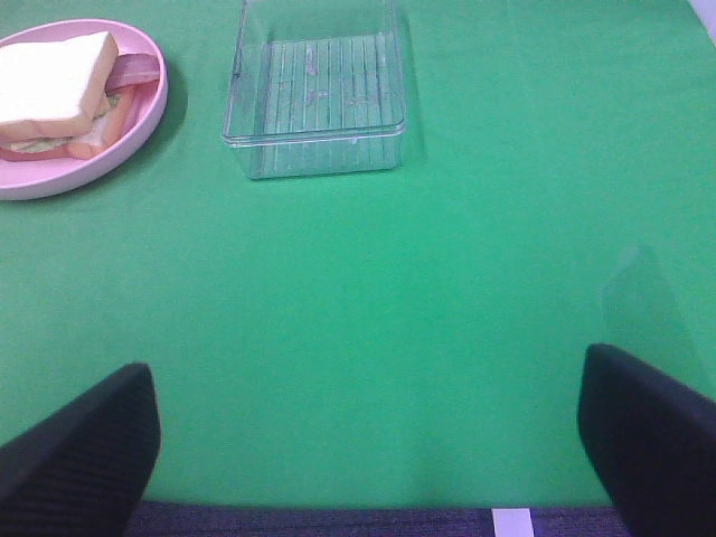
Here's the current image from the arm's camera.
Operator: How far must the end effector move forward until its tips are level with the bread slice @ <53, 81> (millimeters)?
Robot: Around 372 mm forward.
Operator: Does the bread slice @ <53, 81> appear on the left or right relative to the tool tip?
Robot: left
